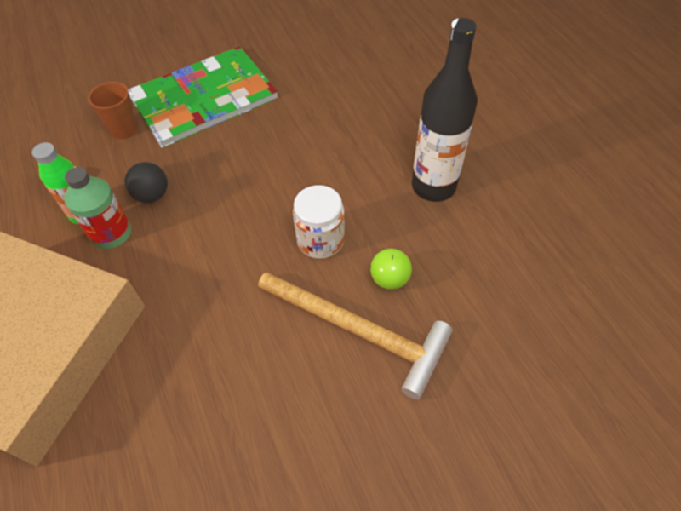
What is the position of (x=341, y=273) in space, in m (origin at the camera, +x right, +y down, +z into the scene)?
(0.002, 0.028, 0.850)

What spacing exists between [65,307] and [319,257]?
35.8 cm

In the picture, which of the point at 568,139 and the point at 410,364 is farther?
the point at 568,139

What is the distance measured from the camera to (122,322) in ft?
2.560

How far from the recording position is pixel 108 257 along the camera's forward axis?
874 mm

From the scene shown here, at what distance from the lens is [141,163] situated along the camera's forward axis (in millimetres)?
894

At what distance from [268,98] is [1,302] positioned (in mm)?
571

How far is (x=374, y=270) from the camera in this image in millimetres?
805

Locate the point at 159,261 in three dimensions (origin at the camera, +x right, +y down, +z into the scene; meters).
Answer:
(-0.281, 0.010, 0.868)

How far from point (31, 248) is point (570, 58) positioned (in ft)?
3.374

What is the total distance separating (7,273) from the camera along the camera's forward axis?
0.769 meters

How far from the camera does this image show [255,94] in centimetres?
105.2

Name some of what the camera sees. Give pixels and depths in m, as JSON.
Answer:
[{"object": "ball", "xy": [145, 182], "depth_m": 0.881}, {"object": "bottle", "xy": [446, 119], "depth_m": 0.773}]

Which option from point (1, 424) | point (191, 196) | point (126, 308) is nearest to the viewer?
point (1, 424)

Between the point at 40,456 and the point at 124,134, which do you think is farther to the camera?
the point at 124,134

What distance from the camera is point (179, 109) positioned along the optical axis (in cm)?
103.3

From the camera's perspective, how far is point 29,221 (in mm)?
915

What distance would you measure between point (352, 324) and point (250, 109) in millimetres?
495
